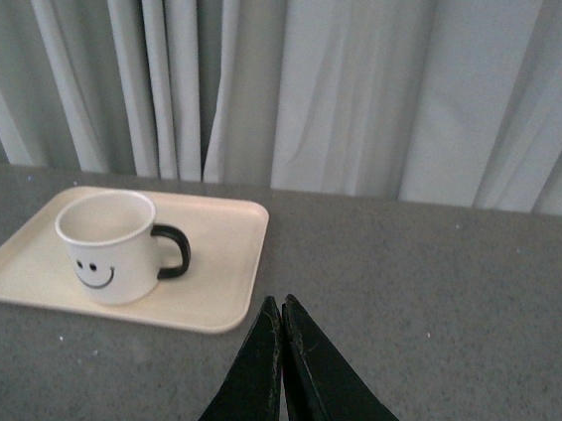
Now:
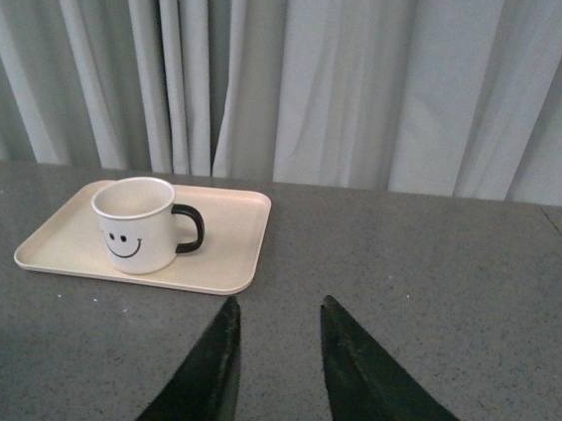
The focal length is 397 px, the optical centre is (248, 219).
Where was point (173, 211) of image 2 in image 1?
[153, 233]
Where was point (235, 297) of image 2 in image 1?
[226, 335]
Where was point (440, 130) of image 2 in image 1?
[462, 134]
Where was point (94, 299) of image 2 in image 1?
[60, 337]
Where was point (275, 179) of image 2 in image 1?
[273, 185]
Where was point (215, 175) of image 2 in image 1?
[207, 180]
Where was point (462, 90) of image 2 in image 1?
[490, 89]
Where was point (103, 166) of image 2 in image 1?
[82, 168]
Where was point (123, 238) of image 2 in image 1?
[93, 267]
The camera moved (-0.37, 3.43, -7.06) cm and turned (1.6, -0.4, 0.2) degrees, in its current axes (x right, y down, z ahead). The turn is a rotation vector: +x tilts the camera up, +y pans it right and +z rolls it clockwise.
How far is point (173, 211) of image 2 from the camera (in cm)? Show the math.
In image 1: (153, 233)
Lens distortion: small
Without the rotation = (153, 233) rotated by (-1.6, 0.4, -0.2) degrees = (156, 244)
Shift in y = 244 - 211 = 33 px
Pixels from centre = 244 - 219 = 25 px
Depth = (focal length * move down - pixels from centre * move ahead) / shift = (397 * 3.43 - 25 * (-7.06)) / 33 = (1361.71 - (-176.5)) / 33 = 1538.21 / 33 = 46.6 cm
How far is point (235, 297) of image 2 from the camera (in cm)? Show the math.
In image 1: (226, 335)
Lens distortion: small
Without the rotation = (226, 335) rotated by (-1.6, 0.4, -0.2) degrees = (229, 347)
Shift in y = 347 - 297 = 50 px
Pixels from centre = 347 - 219 = 128 px
Depth = (focal length * move down - pixels from centre * move ahead) / shift = (397 * 3.43 - 128 * (-7.06)) / 50 = (1361.71 - (-903.68)) / 50 = 2265.39 / 50 = 45.3 cm
